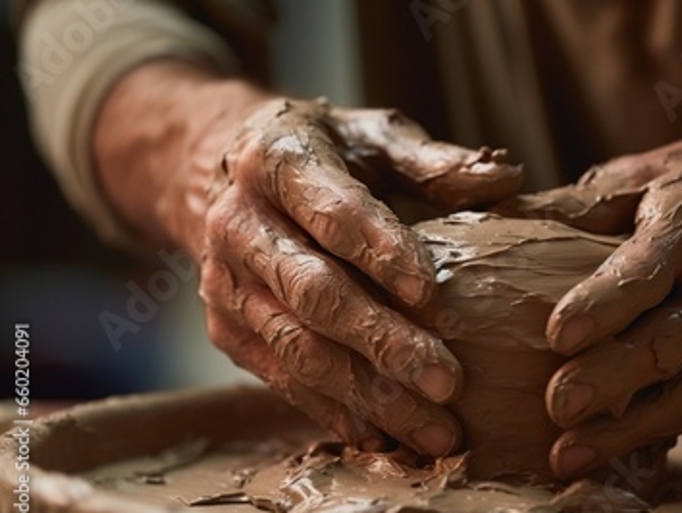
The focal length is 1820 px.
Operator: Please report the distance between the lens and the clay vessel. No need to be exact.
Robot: 0.70 m
